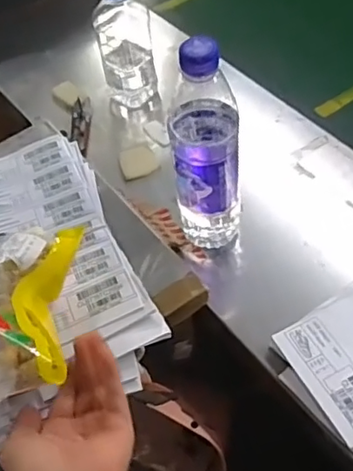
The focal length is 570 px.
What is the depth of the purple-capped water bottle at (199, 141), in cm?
52.8
